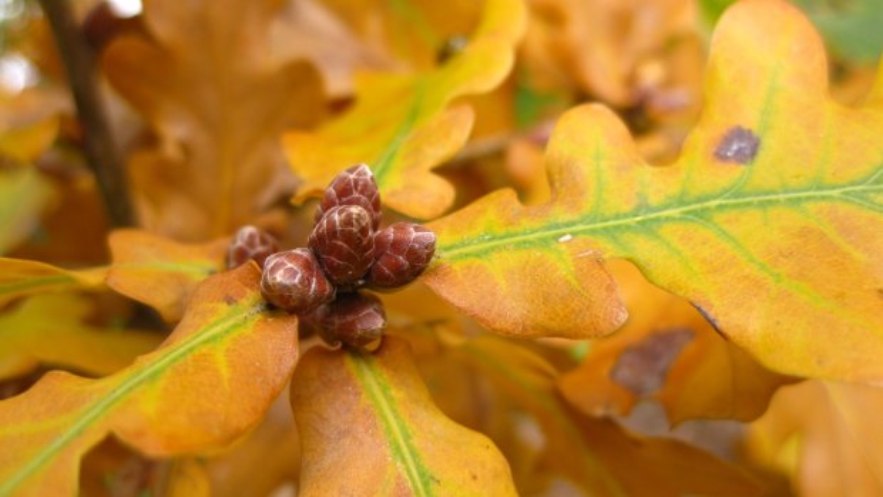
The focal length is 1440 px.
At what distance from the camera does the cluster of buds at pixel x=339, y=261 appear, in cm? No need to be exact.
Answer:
11 cm
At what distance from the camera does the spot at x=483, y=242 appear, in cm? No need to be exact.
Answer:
11 cm
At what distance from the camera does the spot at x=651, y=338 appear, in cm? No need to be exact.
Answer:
13 cm
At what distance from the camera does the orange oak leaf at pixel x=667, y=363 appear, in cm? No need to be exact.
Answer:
13 cm
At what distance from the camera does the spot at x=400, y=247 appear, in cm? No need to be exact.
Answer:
11 cm
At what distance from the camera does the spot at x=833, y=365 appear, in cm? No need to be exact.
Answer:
10 cm
